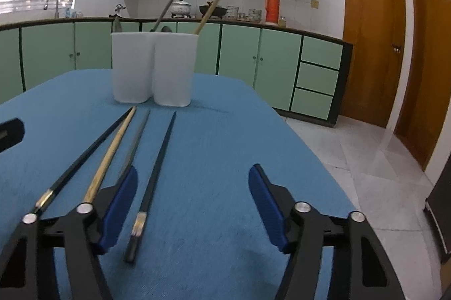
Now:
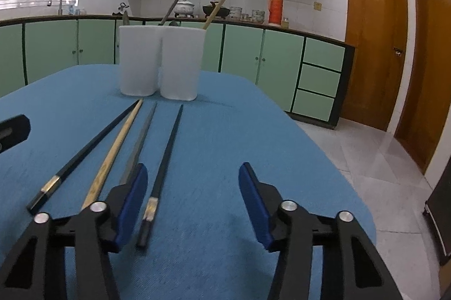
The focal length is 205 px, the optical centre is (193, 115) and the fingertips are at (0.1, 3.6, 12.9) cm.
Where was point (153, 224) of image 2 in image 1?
[142, 239]
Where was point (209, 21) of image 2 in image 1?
[203, 24]
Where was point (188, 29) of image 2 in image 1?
[180, 35]
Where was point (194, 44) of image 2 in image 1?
[186, 50]
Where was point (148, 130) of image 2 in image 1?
[140, 139]
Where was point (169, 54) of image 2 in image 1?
[162, 60]
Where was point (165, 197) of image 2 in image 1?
[155, 211]
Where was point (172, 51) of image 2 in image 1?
[165, 57]
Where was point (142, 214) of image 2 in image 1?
[130, 226]
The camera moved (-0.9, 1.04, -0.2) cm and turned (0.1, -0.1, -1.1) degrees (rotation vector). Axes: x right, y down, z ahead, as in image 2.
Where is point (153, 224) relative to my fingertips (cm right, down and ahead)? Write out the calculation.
In image 1: (142, 239)
Lens distortion: too large to triangulate
Depth ≈ 11.4 cm
Right of the camera ≈ -2.5 cm
Down from the camera ≈ 6.8 cm
Offset = (right, down, depth) − fingertips = (-2.5, 6.8, 11.4) − (0.1, 3.6, 12.9) = (-2.6, 3.2, -1.5) cm
Between the fingers? no
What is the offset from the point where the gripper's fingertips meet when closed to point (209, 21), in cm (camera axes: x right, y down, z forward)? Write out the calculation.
In image 1: (203, 24)
Lens distortion: small
With the camera's turn undone = (203, 24) rotated by (-0.1, 0.1, 1.1) degrees = (205, 25)
Parallax in x = 205 − 209 = -4 px, too small to triangulate
Depth ≈ 31.6 cm
Right of the camera ≈ 2.7 cm
Down from the camera ≈ -15.6 cm
Offset = (right, down, depth) − fingertips = (2.7, -15.6, 31.6) − (0.1, 3.6, 12.9) = (2.6, -19.2, 18.7) cm
Between the fingers? no
